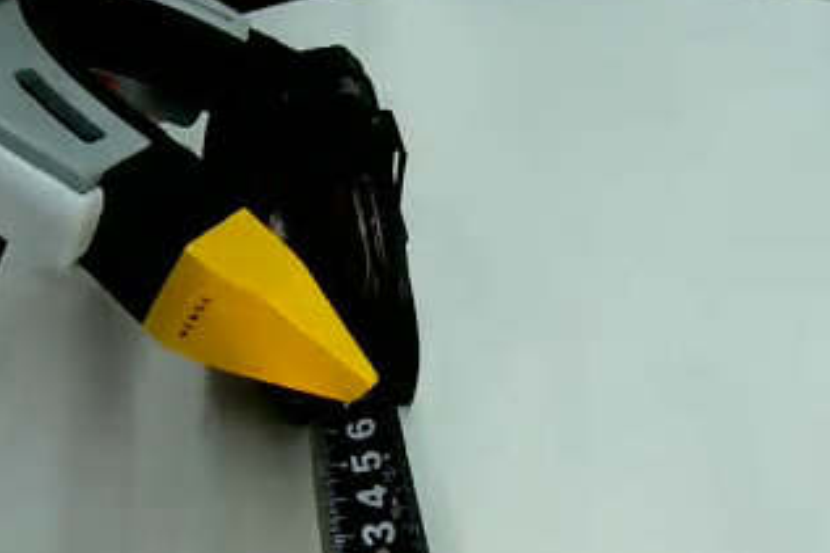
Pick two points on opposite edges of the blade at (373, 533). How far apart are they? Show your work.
Real size ≈ 2.1 cm
Edges: (329, 541), (422, 526)
Size in the image = √((422 − 329)² + (541 − 526)²) = 94 px
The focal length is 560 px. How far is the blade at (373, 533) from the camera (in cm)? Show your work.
Depth = focal length × real size ÷ size in the image = 560 × 2.1 ÷ 94 = 12.5 cm
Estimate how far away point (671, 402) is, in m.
0.149
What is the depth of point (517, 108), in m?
0.243
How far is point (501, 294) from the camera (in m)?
0.179
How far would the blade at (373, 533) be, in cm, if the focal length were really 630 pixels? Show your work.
Depth = focal length × real size ÷ size in the image = 630 × 2.1 ÷ 94 = 14.1 cm
